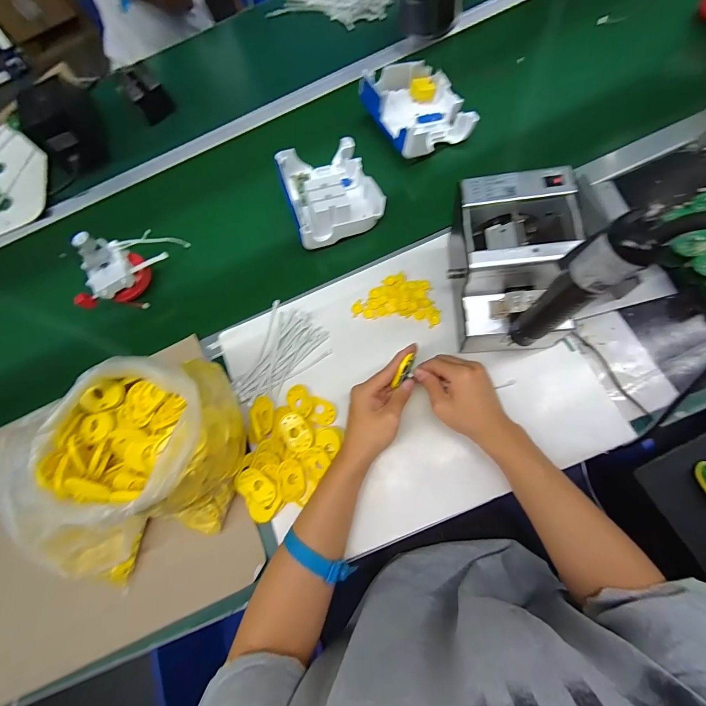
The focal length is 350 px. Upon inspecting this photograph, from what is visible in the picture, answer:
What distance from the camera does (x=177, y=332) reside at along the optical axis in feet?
2.398

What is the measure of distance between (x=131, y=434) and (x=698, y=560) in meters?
0.704

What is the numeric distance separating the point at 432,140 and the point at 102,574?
2.673 ft

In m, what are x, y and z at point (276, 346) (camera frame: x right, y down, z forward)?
(-0.119, -0.010, 0.539)

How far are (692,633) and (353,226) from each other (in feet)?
1.911

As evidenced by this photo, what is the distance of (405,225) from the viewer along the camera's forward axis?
0.680 metres

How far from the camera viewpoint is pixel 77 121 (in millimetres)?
730

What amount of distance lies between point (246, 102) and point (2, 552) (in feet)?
4.166

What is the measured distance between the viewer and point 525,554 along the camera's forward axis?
1.625 ft

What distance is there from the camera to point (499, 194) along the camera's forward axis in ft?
1.337

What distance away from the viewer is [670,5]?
65.5cm

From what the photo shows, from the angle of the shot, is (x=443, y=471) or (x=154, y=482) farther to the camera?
(x=443, y=471)

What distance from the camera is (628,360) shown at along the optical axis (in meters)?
0.466

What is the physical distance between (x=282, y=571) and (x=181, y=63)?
50.76 inches

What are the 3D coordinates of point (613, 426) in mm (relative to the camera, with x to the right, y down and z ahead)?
(332, 94, 445)

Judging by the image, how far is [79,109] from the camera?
2.405 ft

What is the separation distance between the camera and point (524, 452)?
1.307 feet

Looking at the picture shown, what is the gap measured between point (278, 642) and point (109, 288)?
0.561 m

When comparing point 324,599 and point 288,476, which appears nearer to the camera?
point 324,599

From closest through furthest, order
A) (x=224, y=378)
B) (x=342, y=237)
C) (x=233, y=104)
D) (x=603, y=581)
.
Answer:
1. (x=603, y=581)
2. (x=224, y=378)
3. (x=342, y=237)
4. (x=233, y=104)

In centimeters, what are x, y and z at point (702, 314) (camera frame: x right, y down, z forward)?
(46.3, -5.1, 46.4)

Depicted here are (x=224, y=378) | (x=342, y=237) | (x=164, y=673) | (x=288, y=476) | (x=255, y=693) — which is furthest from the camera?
(x=164, y=673)
